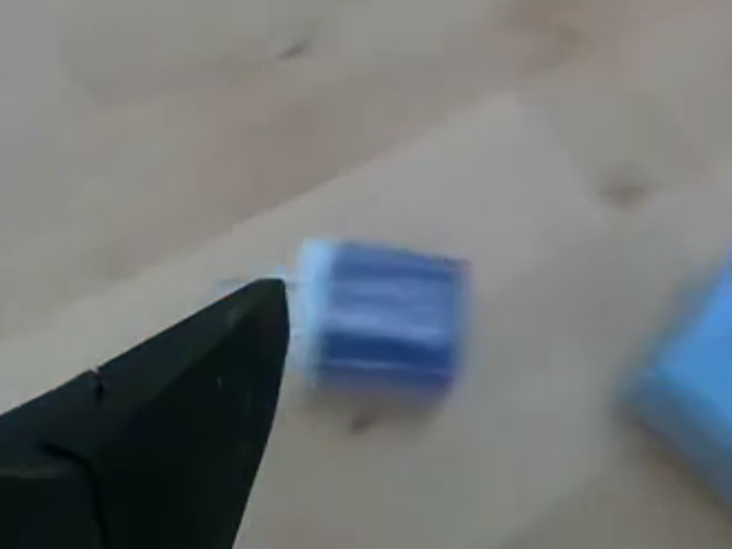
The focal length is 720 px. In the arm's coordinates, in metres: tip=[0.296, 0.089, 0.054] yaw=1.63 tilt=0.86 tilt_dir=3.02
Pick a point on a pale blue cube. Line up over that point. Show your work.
Pale blue cube: pixel (726, 379)
Where the gripper would land: (461, 362)
Offset right in the image ≈ 0.054 m
Offset up in the image ≈ -0.003 m
Image right, in the arm's axes = (cos(yaw), sin(yaw)) = (cos(1.63), sin(1.63)) = (-0.059, 0.998)
Image up, in the arm's axes = (-sin(yaw), cos(yaw)) = (-0.998, -0.059)
Move = offset right × image right + offset up × image up = 0.054 × (-0.059, 0.998) + (-0.003) × (-0.998, -0.059) = (0.000, 0.054) m
Target = tip + move = (0.296, 0.089) + (0.000, 0.054) = (0.296, 0.143) m
Distance to move = √(0.000² + 0.054²) = 0.054 m
Lined up before the move (within 0.02 m)? 0.054 ≥ 0.02, so no
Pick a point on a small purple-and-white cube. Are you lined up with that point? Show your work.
Small purple-and-white cube: pixel (381, 319)
Where the gripper would land: (461, 362)
Offset right in the image ≈ -0.017 m
Offset up in the image ≈ 0.006 m
Image right, in the arm's axes = (cos(yaw), sin(yaw)) = (cos(1.63), sin(1.63)) = (-0.059, 0.998)
Image up, in the arm's axes = (-sin(yaw), cos(yaw)) = (-0.998, -0.059)
Move = offset right × image right + offset up × image up = -0.017 × (-0.059, 0.998) + 0.006 × (-0.998, -0.059) = (-0.005, -0.017) m
Target = tip + move = (0.296, 0.089) + (-0.005, -0.017) = (0.291, 0.072) m
Distance to move = √((-0.005)² + (-0.017)²) = 0.018 m
Lined up (within 0.02 m)? 0.018 < 0.02, so yes
